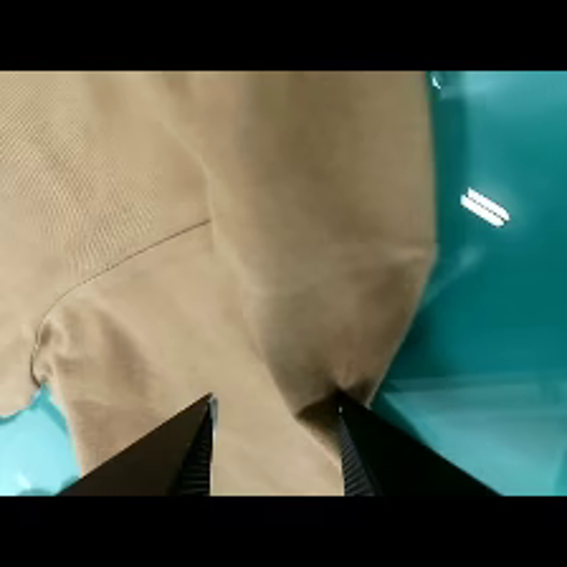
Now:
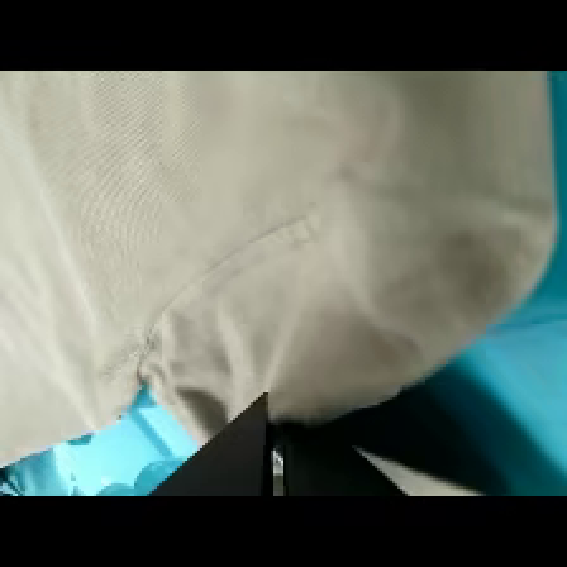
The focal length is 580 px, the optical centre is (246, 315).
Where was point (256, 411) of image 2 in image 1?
on the gripper
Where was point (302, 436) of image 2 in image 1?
on the gripper
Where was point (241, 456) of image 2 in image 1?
on the gripper
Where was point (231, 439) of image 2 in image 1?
on the gripper
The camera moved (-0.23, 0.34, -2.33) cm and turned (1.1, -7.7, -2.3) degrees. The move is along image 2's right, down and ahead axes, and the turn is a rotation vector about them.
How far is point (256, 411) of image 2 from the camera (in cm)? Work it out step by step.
Match in image 1: it moves with the camera, so can't triangulate
Estimated depth ≈ 15.3 cm
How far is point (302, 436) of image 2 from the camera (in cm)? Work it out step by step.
Match in image 1: it moves with the camera, so can't triangulate
Estimated depth ≈ 13.5 cm
